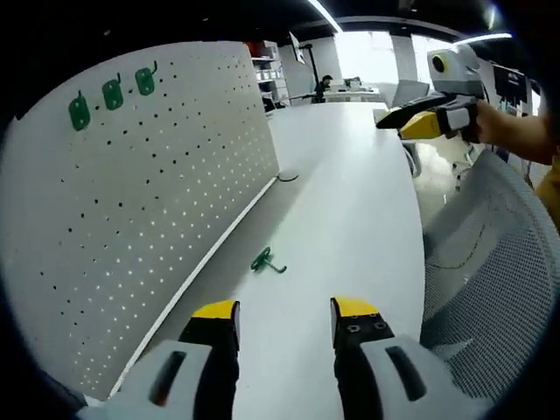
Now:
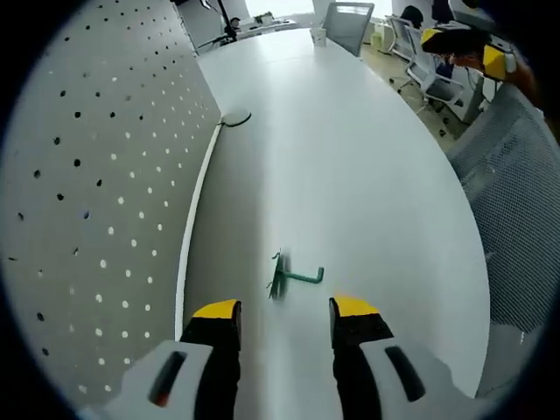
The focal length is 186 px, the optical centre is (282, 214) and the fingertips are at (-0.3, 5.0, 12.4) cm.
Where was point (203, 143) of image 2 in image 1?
[256, 187]
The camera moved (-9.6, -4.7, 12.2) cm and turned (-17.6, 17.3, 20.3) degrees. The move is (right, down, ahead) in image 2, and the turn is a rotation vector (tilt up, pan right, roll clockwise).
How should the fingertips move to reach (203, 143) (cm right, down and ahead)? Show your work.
Same point in image 1: (256, 187)
Lens distortion: too large to triangulate
Estimated depth ≈ 23.9 cm
Right of the camera ≈ -11.6 cm
Down from the camera ≈ -10.2 cm
Offset = (right, down, depth) - fingertips = (-11.6, -10.2, 23.9) - (-0.3, 5.0, 12.4) = (-11.3, -15.2, 11.5) cm
Between the fingers? no
